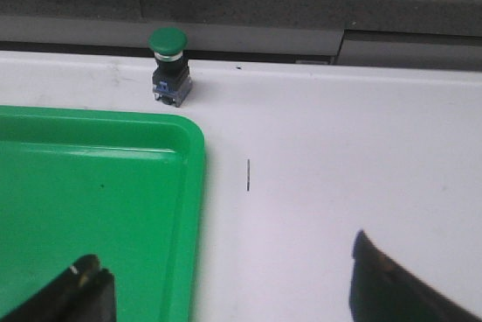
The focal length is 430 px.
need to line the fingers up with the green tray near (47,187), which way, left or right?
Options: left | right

left

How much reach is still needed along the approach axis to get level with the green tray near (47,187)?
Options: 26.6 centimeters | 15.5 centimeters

26.6 centimeters

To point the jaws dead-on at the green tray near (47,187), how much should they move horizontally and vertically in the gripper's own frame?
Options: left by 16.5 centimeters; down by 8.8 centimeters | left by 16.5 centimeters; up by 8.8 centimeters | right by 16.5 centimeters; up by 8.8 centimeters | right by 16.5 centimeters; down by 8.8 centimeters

left by 16.5 centimeters; down by 8.8 centimeters

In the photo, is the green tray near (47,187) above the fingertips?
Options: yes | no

yes

